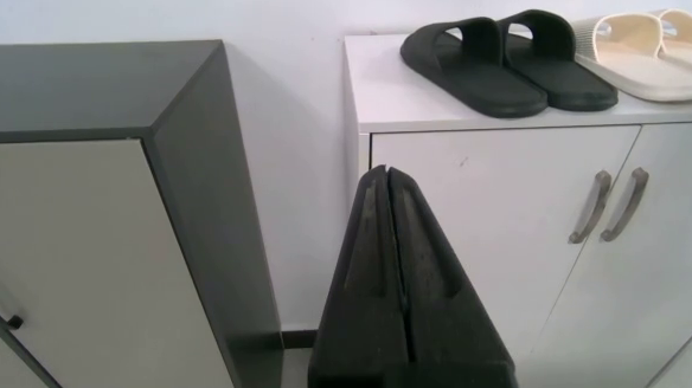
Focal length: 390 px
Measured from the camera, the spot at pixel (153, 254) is 360 millimeters away.
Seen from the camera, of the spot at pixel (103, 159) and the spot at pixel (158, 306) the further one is the spot at pixel (158, 306).
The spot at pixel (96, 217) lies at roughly 333 millimeters from the camera.
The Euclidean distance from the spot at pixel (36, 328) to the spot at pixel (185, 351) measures 152 millimeters.
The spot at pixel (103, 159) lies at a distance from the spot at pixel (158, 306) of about 175 millimeters.
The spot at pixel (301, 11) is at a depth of 501 millimeters.
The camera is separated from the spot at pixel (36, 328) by 413 millimeters.
